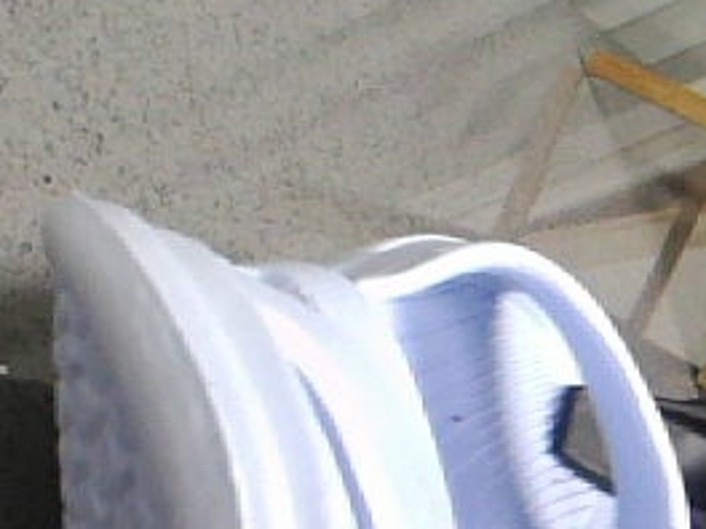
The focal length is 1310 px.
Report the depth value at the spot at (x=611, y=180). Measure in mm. ~914 millimeters
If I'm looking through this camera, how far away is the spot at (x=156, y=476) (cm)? ~10.9 centimeters
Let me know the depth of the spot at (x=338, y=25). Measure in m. ~0.560 meters
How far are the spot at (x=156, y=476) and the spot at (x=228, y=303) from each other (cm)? ~2.0 centimeters
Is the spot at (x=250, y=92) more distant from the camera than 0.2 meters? yes
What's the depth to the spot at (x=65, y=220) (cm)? ~13.8 centimeters
